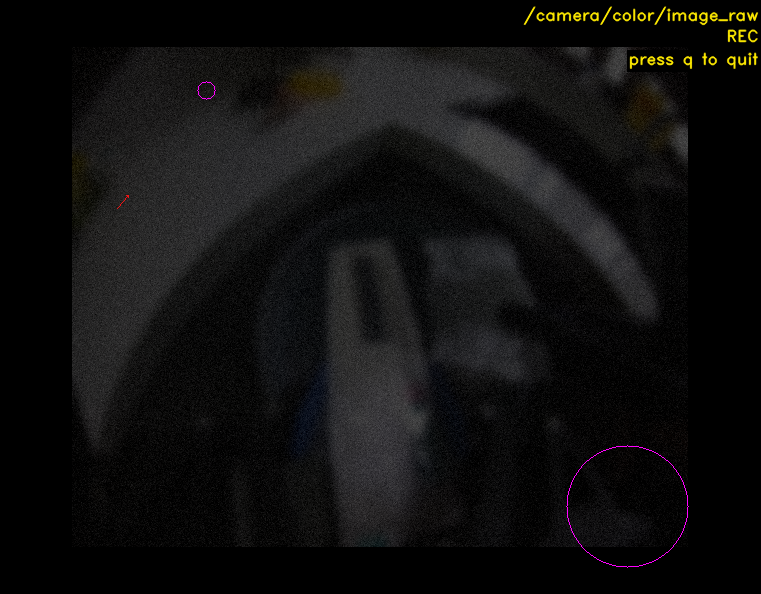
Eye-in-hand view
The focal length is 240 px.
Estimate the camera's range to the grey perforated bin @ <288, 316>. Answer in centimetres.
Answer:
22.5cm
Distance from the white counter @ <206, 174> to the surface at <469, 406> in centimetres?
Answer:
27.5cm
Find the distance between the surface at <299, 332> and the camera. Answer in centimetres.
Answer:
25.7cm
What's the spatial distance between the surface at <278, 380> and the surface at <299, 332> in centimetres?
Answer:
8.6cm
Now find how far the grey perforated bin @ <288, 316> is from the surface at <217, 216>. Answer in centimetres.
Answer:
12.1cm
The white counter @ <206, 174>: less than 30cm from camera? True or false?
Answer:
True
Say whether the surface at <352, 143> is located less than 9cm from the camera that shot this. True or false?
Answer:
False
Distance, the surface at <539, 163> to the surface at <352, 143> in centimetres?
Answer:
20.8cm
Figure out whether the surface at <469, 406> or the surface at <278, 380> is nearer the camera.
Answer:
The surface at <469, 406>
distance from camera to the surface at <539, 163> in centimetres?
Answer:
18.7cm
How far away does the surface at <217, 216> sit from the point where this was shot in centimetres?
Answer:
13.9cm
